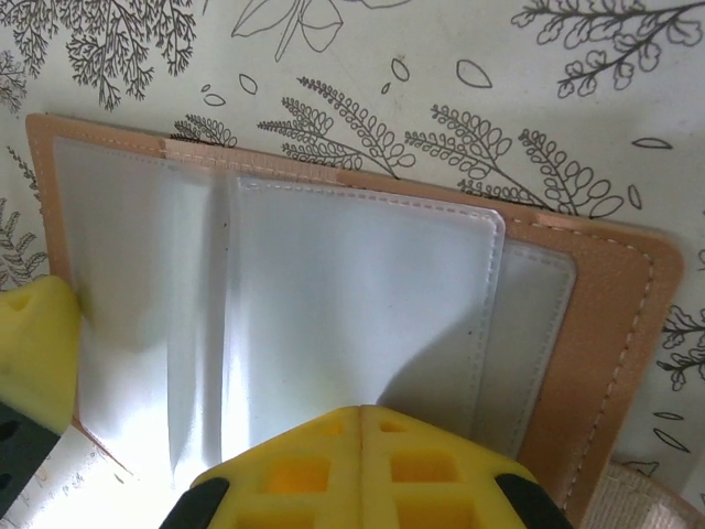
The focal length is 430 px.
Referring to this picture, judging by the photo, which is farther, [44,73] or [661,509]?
[44,73]

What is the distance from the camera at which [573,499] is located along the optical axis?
0.081 metres

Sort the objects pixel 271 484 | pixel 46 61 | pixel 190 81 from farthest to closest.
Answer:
pixel 46 61
pixel 190 81
pixel 271 484

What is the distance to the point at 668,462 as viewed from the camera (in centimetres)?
7.2

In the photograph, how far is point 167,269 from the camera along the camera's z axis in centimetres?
11.4

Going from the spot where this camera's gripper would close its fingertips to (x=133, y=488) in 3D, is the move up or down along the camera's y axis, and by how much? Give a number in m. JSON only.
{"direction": "down", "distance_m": 0.044}

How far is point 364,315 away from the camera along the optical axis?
3.59 inches

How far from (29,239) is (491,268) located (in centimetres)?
15.2

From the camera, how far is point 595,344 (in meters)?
0.073

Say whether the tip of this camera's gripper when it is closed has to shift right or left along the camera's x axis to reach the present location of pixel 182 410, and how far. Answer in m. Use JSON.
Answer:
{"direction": "left", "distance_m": 0.052}

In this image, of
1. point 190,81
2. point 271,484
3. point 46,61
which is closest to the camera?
point 271,484

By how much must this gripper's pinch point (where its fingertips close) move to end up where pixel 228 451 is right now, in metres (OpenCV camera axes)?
(-0.038, 0.019, 0.031)

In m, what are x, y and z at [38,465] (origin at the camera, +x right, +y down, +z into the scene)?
(-0.086, 0.055, 0.115)

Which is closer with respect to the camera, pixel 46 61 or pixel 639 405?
pixel 639 405

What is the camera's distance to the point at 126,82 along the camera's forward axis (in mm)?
108

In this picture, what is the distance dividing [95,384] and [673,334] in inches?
6.39

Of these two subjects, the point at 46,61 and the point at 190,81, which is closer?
the point at 190,81

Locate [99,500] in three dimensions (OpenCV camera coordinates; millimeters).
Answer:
(-99, 92, 165)

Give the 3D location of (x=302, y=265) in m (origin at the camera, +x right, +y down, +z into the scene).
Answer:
(-0.012, 0.000, 0.095)

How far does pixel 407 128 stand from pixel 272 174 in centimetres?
3.2

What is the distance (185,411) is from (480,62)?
0.118 meters

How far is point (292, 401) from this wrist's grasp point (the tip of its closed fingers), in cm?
2.2

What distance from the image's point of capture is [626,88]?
0.208 ft

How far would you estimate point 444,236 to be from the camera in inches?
3.17

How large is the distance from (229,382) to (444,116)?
0.283 feet

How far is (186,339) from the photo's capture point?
4.60 inches
